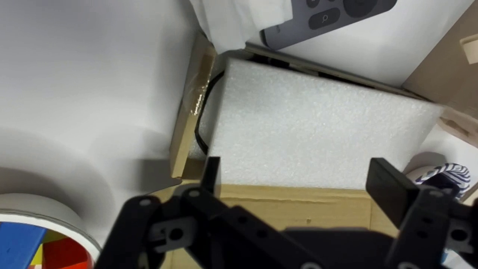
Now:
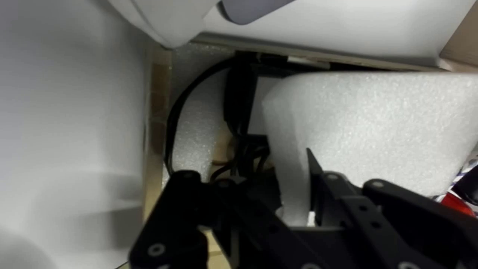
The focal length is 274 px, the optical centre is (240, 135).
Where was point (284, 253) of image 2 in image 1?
on the gripper
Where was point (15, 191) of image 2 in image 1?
[85, 132]
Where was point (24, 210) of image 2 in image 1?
[87, 147]
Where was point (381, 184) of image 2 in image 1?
on the gripper
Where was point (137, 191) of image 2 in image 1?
[165, 147]
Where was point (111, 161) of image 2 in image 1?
[153, 122]
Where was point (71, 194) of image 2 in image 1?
[120, 141]
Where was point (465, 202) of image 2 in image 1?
hidden
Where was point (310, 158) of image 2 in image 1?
moved
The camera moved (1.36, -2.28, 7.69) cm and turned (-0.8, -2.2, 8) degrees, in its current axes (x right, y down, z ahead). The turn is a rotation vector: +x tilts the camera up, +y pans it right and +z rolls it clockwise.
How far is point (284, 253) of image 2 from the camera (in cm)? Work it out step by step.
Match in image 1: it moves with the camera, so can't triangulate
Depth ≈ 7.6 cm
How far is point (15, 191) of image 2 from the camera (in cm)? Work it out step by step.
Match in image 1: (85, 132)
Lens distortion: small
Without the rotation = (85, 132) rotated by (0.8, 2.2, -8) degrees = (99, 149)
Parallax in x = 99 − 15 = 84 px
Pixels from centre = 99 − 240 = -141 px
Depth = (focal length × move right − pixels from centre × move ahead) / parallax = (274 × 1.36 − (-141) × 7.69) / 84 = (372.64 − (-1084.29)) / 84 = 1456.93 / 84 = 17.3 cm
